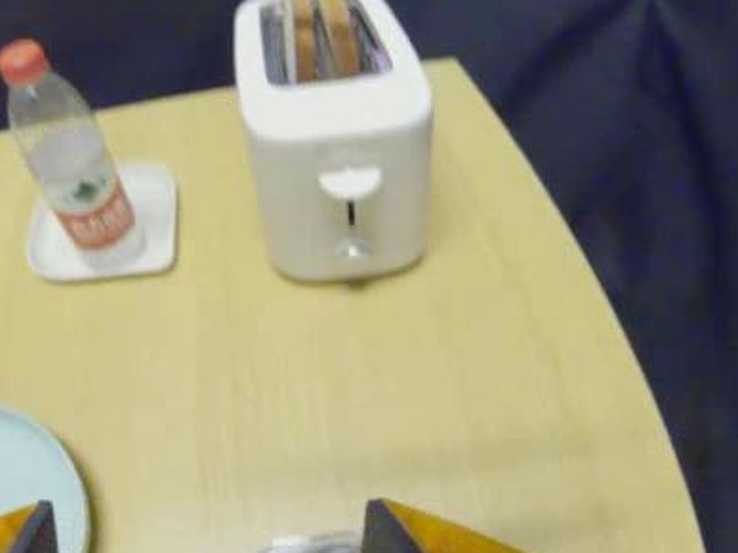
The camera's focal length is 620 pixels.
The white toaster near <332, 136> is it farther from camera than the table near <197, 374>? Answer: no
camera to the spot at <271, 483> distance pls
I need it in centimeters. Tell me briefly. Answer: From the viewpoint of this photo, the spot at <271, 483> is 37.1 cm away.
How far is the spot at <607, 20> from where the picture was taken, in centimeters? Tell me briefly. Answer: The spot at <607, 20> appears at a camera distance of 76.5 cm.
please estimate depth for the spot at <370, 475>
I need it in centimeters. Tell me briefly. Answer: Measured from the camera, the spot at <370, 475> is 37.5 cm away.
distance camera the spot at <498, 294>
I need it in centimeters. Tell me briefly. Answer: In camera coordinates, the spot at <498, 294> has a depth of 46.9 cm.
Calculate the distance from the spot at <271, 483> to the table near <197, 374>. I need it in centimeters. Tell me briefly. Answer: Measured in 3D, the distance from the spot at <271, 483> to the table near <197, 374> is 11.0 cm.
